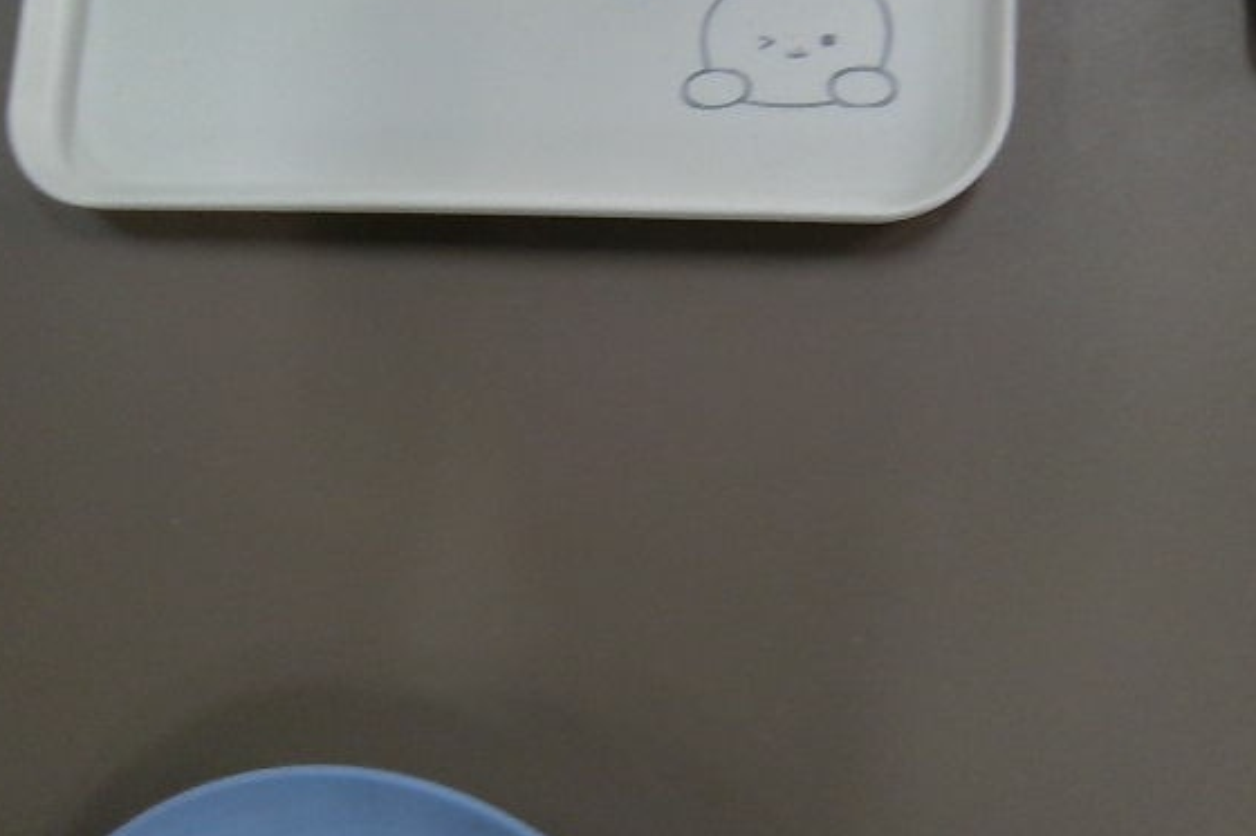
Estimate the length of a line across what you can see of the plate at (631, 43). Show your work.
True size: about 31.0 cm
Edges: (19, 45), (1012, 45)
Size in the image = 1012 - 19 = 993 px
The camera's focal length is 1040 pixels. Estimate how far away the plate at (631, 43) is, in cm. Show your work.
Depth = focal length * true size / size in the image = 1040 * 31.0 / 993 = 32.5 cm
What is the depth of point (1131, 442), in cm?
26.8
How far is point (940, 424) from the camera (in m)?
0.277
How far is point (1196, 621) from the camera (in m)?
0.259
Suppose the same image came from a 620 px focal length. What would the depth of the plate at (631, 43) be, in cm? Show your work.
Depth = focal length * true size / size in the image = 620 * 31.0 / 993 = 19.4 cm
